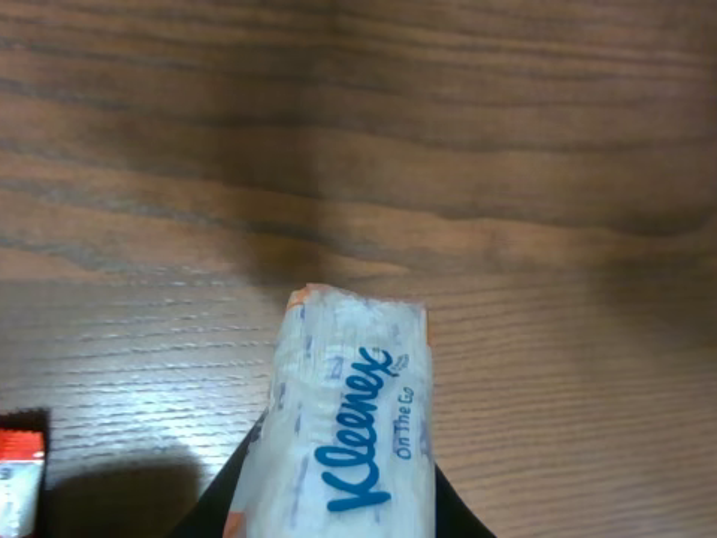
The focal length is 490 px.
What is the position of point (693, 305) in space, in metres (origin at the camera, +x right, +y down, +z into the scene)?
(0.151, 0.017, 0.229)

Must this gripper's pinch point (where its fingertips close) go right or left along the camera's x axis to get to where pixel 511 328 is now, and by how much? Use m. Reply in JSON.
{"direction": "right", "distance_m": 0.070}

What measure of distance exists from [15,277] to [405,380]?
13.8 centimetres

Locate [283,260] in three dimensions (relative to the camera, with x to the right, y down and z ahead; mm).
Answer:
(-27, -3, 171)

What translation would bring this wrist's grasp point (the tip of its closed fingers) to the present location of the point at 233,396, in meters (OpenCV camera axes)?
(-0.037, 0.012, 0.078)

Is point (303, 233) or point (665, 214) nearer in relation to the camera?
point (303, 233)

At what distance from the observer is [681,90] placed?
8.32 inches

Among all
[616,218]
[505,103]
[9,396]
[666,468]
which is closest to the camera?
[9,396]

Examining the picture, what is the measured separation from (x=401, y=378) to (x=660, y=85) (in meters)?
0.202

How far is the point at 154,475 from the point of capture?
16.8cm

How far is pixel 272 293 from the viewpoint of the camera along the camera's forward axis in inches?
6.76

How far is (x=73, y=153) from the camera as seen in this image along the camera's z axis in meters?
0.147

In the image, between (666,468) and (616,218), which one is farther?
(666,468)

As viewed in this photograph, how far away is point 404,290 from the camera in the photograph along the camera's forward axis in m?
0.187

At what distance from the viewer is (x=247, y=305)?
0.557ft

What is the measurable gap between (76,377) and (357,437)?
132 mm

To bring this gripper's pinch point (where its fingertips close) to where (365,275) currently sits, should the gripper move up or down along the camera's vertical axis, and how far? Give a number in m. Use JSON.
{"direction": "up", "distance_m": 0.031}

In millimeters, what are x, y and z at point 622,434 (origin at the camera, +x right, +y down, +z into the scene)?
(119, 75, 227)

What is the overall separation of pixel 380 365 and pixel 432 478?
0.67 inches

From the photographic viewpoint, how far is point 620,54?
200 mm

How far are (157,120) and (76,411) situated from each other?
0.333 feet

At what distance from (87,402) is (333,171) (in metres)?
0.116

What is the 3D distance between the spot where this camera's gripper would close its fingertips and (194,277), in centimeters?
8.9

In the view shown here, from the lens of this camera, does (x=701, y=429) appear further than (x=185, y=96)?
Yes

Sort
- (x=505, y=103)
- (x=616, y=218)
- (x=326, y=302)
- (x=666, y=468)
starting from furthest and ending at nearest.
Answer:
(x=666, y=468)
(x=616, y=218)
(x=505, y=103)
(x=326, y=302)

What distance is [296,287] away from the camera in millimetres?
174

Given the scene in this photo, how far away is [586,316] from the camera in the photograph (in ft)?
0.698
